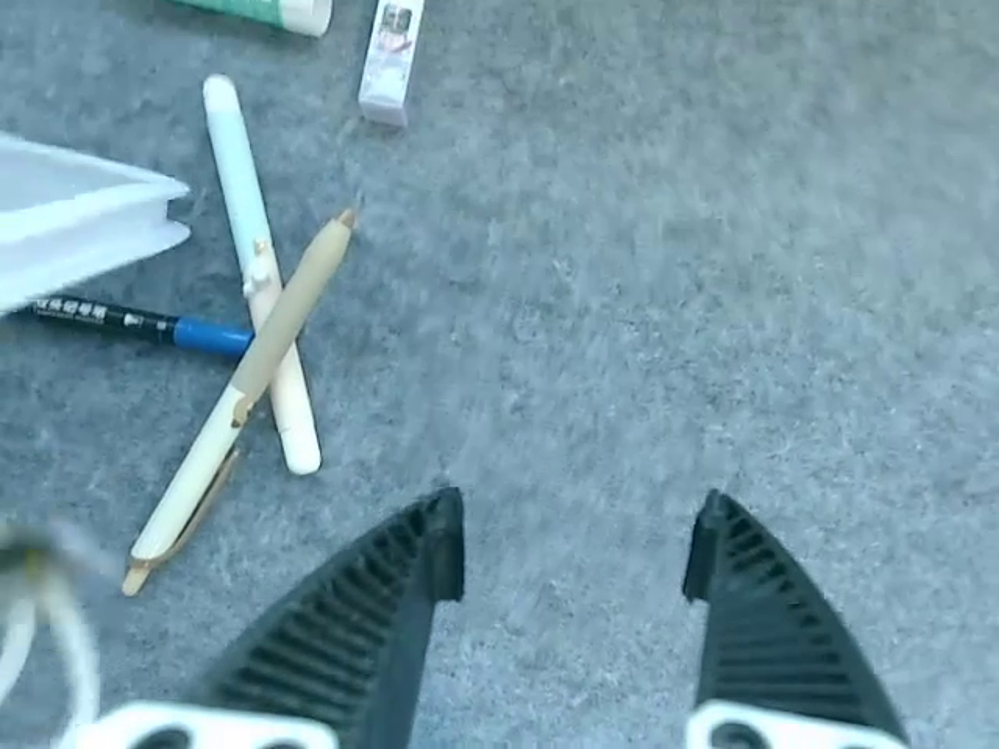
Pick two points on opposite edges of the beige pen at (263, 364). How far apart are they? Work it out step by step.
Actual span ≈ 14.5 cm
Edges: (130, 595), (352, 213)
Span in pixels = √((352 - 130)² + (595 - 213)²) = 442 px
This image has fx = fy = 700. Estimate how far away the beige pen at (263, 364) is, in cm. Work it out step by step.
Depth = focal length · actual span / span in pixels = 700 · 14.5 / 442 = 23.0 cm
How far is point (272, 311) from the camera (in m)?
0.234
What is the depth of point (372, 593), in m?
0.099
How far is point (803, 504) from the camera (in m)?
0.241
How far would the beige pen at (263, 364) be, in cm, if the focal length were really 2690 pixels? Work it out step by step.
Depth = focal length · actual span / span in pixels = 2690 · 14.5 / 442 = 88.2 cm
